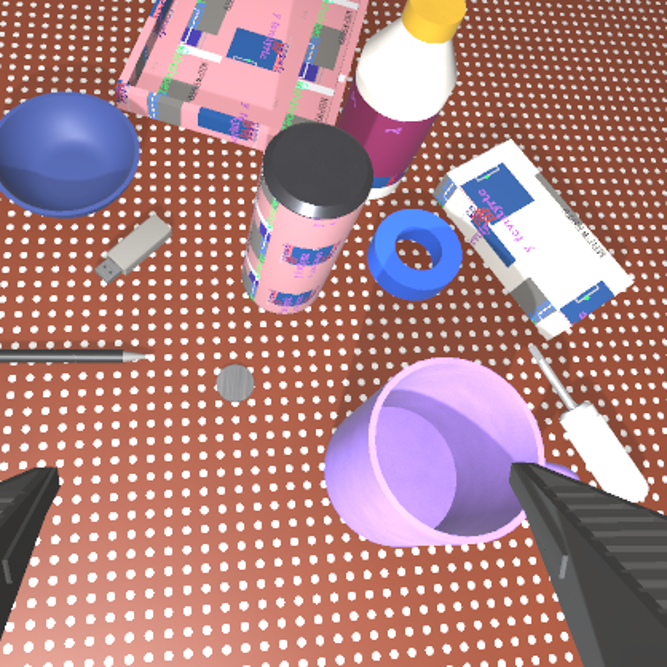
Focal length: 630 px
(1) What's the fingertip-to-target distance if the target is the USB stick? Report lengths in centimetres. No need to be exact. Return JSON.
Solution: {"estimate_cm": 31}
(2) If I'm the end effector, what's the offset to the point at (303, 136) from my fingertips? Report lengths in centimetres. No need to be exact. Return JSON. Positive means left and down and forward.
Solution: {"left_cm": -1, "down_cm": -3, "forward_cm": 21}
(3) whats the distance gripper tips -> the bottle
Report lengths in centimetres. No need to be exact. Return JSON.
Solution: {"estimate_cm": 29}
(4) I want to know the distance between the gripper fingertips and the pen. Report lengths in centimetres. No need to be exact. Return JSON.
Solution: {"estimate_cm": 30}
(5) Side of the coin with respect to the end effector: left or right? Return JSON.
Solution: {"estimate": "left"}
